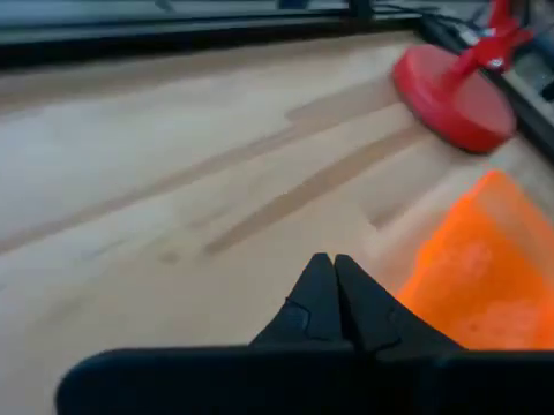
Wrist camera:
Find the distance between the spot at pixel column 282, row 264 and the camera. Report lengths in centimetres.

20.6 centimetres

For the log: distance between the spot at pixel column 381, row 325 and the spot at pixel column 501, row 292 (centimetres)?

23.9 centimetres

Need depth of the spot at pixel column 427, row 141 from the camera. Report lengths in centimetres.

34.7 centimetres

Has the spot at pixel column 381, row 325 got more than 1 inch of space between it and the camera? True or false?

true

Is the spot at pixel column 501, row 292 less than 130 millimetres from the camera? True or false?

false

